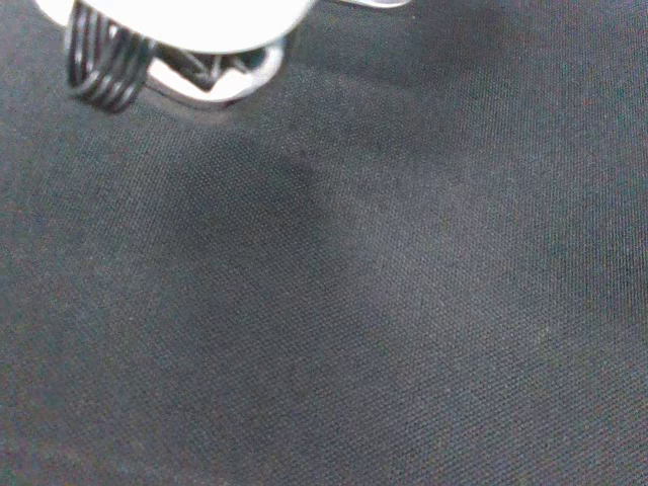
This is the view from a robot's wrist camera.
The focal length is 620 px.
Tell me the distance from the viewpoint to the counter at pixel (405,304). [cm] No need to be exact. 13
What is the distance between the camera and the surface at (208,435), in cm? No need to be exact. 11
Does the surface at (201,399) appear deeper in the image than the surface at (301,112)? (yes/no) No.
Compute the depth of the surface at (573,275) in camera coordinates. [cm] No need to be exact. 14
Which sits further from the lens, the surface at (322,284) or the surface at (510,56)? surface at (510,56)
